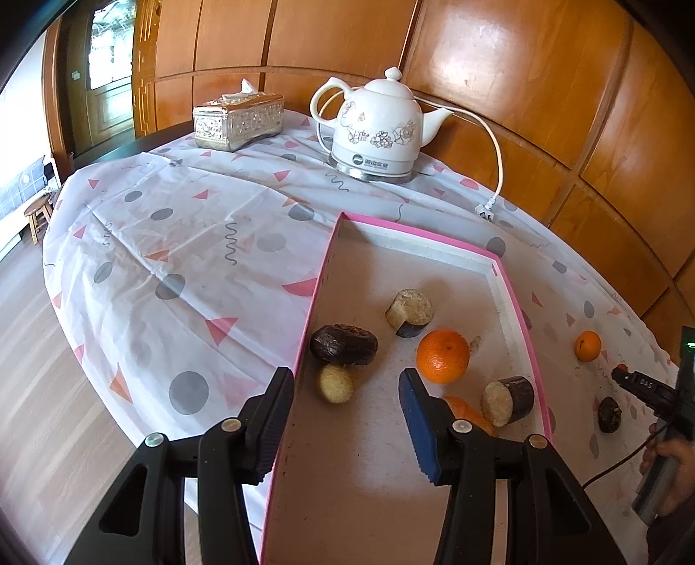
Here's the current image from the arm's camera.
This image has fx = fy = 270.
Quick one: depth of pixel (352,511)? ~0.112 meters
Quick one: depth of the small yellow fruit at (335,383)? ~0.148 meters
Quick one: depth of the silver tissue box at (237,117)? ~0.399 meters
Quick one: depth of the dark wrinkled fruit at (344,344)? ~0.155 meters
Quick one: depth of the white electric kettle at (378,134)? ~0.358 meters
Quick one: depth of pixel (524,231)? ~0.418 meters
